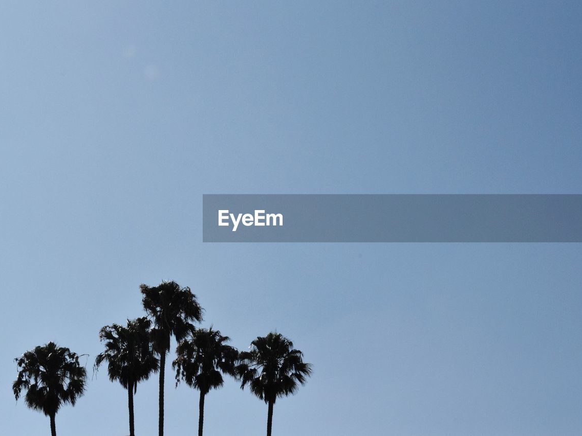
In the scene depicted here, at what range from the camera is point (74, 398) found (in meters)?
49.4

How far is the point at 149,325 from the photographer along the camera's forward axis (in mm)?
48861

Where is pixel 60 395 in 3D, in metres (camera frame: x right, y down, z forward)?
(-15.89, 12.27, 48.88)

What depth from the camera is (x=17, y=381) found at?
49.0 meters

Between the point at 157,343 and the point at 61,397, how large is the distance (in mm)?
7932

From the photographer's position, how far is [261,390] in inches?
1868

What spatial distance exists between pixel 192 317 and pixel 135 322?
3.89 metres

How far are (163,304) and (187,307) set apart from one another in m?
1.66

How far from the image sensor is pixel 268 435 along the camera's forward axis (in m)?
46.8

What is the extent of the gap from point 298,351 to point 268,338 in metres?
2.23

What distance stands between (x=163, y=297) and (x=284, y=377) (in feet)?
32.7

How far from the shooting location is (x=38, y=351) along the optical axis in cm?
4941

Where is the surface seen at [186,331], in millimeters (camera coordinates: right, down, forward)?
(-7215, 7853, 48700)

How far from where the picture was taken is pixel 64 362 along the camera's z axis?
49.8 m

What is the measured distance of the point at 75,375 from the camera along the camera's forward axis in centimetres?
4972

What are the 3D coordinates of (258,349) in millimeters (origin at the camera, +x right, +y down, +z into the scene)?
(-2250, 9039, 48567)

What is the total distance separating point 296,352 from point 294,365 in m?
0.97

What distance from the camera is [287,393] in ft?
156
